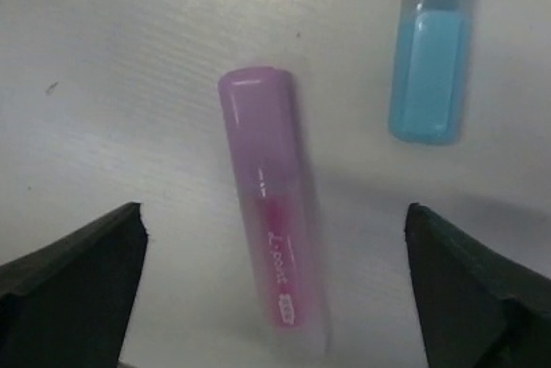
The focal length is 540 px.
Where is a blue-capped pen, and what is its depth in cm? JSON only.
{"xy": [440, 3], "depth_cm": 17.4}
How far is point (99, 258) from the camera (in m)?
0.114
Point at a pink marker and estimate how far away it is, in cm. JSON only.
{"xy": [276, 209], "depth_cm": 19.4}
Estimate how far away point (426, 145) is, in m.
0.190
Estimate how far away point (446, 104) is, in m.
0.178
